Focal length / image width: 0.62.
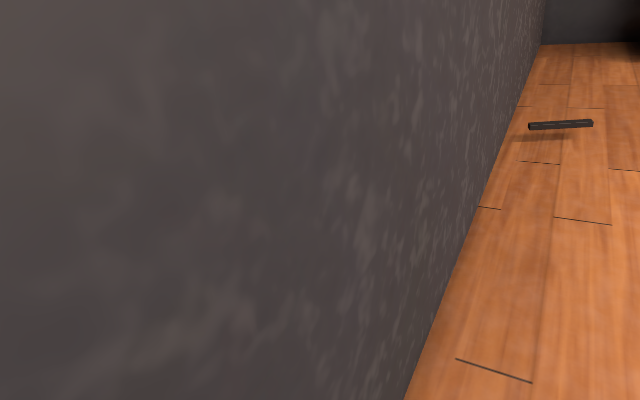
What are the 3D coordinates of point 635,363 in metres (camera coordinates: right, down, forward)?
(0.548, 0.284, 0.705)

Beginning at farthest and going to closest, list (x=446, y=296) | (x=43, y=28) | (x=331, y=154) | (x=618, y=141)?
(x=618, y=141) > (x=446, y=296) > (x=331, y=154) > (x=43, y=28)

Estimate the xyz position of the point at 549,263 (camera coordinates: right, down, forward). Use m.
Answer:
(0.531, 0.147, 0.939)

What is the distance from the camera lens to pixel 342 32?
0.34m

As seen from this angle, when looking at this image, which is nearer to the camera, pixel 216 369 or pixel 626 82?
pixel 216 369

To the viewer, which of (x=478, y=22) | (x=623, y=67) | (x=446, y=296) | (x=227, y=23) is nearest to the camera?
(x=227, y=23)

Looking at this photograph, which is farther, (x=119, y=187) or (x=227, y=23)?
(x=227, y=23)

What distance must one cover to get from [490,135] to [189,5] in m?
1.15

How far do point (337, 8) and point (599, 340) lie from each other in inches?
30.70

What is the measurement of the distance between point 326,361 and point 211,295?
202mm

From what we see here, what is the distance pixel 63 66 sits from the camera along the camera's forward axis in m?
0.15

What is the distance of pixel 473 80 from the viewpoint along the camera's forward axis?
0.85 m

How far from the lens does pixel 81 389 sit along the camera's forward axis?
179 mm

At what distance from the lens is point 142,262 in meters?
0.20

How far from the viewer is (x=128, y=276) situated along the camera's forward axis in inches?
7.54

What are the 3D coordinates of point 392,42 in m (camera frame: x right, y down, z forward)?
(0.078, -0.169, 0.435)

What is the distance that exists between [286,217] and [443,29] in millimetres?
448

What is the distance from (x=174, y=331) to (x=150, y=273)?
40mm

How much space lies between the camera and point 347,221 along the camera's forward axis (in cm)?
39.9

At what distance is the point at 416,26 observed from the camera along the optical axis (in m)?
0.49

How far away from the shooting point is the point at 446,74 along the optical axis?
651 millimetres

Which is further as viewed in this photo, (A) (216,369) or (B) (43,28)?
(A) (216,369)

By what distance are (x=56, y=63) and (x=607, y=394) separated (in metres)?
0.85
